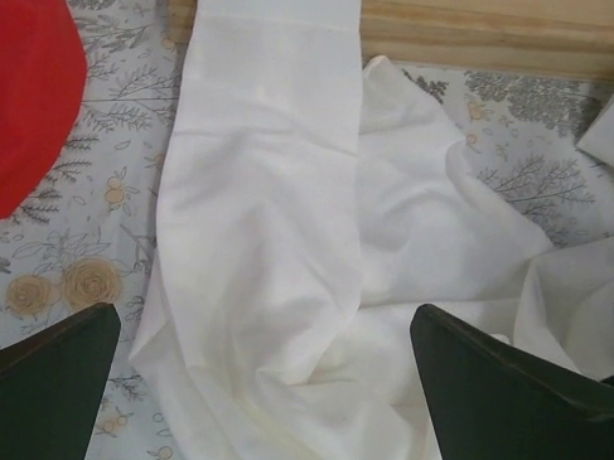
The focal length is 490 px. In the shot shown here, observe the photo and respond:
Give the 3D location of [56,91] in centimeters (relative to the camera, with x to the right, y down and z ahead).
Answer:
(-17.2, -9.5, 32.8)

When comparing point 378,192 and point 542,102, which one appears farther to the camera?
point 542,102

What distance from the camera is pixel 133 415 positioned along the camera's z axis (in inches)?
11.95

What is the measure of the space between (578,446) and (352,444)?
7.68 inches

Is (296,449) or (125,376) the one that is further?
(125,376)

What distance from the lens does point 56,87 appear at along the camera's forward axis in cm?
32.8

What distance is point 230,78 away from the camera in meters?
0.341

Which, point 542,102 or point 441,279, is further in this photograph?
point 542,102

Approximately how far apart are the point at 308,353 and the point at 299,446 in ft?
0.163

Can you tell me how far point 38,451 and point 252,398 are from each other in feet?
0.536

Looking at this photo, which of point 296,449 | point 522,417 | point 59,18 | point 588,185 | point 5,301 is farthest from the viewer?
point 588,185

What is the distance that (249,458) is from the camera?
24.2cm

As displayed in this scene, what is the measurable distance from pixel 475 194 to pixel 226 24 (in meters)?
0.226

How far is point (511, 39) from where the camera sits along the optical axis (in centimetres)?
39.3

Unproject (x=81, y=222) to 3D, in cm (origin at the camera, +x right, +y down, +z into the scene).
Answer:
(-15.6, -0.5, 32.9)

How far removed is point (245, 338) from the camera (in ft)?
0.888

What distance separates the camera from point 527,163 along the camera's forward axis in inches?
16.49

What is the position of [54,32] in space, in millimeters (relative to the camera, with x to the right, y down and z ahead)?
(-174, -137, 332)

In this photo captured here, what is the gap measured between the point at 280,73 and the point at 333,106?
0.146 ft

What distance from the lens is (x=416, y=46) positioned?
15.68 inches

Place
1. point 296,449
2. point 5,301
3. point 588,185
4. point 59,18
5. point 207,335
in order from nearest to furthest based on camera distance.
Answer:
1. point 296,449
2. point 207,335
3. point 5,301
4. point 59,18
5. point 588,185

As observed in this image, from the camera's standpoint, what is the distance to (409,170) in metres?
0.393

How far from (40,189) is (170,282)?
12.6cm
